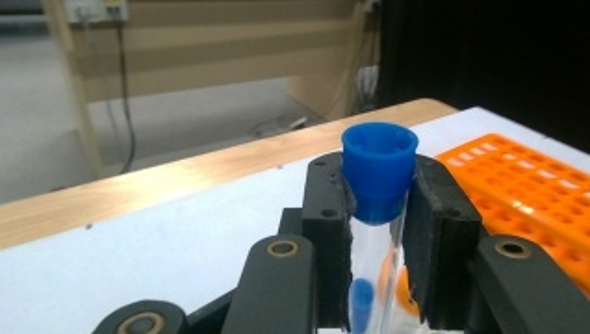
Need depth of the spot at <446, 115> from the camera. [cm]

Depth: 62.7 centimeters.

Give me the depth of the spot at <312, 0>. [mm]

The spot at <312, 0> sits about 1711 millimeters away.

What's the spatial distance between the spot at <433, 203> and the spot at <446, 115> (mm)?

Just about 592 millimeters.

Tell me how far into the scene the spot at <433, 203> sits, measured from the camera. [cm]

About 8.3 centimeters.

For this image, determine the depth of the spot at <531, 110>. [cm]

Around 118.0 centimeters.

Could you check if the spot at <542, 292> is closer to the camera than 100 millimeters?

Yep

